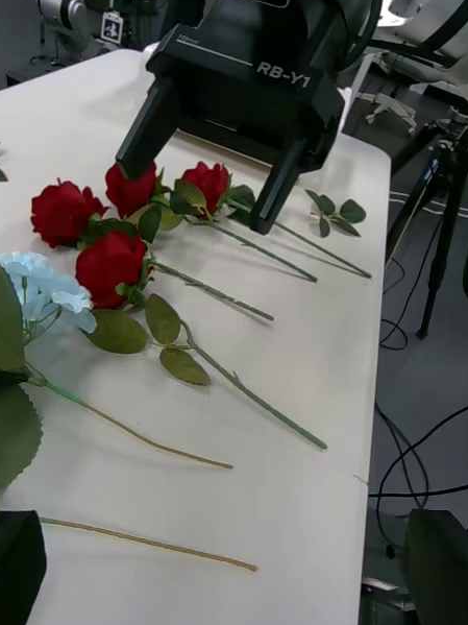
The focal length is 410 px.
What's the z-distance of the spot at x=154, y=570 from the camera?
11 inches
I need to know: is the spot at x=244, y=229 nearer the camera than the spot at x=183, y=388 is?
Nope
Is the spot at x=19, y=97 in excess of 40 inches from the lens?
Nope
Based on this photo, what's the distance between the spot at x=120, y=35 and the spot at x=244, y=229?
68 inches
Give me the range from the camera to the spot at x=127, y=51.
41 inches
Is the distance from the camera to the spot at x=120, y=35 greater than the distance to the spot at x=263, y=490?
Yep
